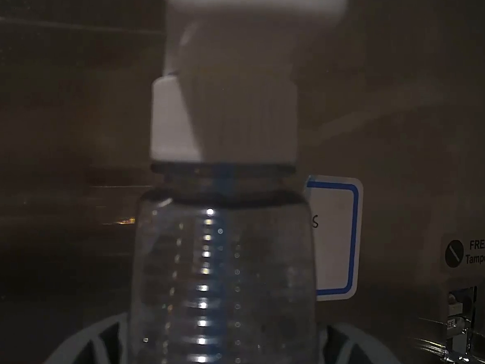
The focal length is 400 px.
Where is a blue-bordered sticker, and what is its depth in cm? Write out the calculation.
Pixel: (334, 198)
Edges: (334, 176), (334, 299)
Span in the image = 299 − 176 = 123 px
True span ≈ 5.9 cm
Distance from the camera = focal length × true span / span in the image = 400 × 5.9 / 123 = 19.2 cm
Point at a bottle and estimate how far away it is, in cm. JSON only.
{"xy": [188, 345], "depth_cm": 8.0}
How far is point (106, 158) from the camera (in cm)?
14.7
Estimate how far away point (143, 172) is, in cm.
15.3
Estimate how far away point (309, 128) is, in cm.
18.0
